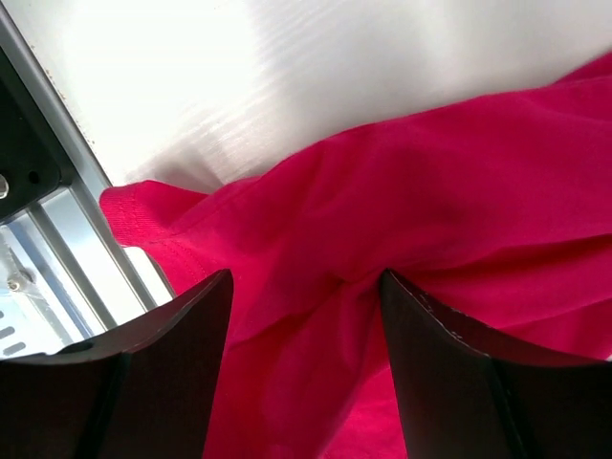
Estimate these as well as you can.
**How long would a straight line from the point at (113, 47) to the point at (102, 303) be? Give it in inches. Round it.**
5

**How long would a straight line from the point at (513, 16) to the point at (303, 245) be? Give it in inches. Round it.**
5

**How long would a straight line from the point at (280, 158) to the point at (568, 26) be? Give it in inches. Round it.**
5

**Determine whether the point at (568, 26) is located at a distance greater than 12 inches from the camera. Yes or no?**
no

